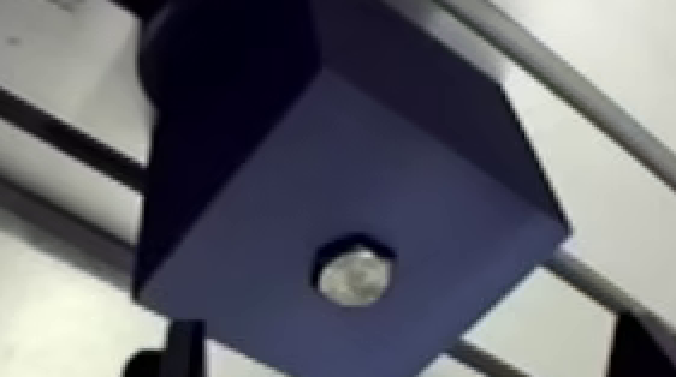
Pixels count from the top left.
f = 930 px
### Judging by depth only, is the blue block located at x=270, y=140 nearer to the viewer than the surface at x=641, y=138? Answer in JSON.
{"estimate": true}

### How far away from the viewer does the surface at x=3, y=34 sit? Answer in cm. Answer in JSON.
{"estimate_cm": 24.2}

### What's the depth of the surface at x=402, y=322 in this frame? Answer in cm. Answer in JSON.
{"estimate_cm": 22.1}

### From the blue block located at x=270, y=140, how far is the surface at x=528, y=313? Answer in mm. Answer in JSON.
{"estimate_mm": 166}

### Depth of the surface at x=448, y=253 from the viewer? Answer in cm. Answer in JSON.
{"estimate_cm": 21.0}

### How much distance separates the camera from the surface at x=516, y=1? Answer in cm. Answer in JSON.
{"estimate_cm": 25.2}

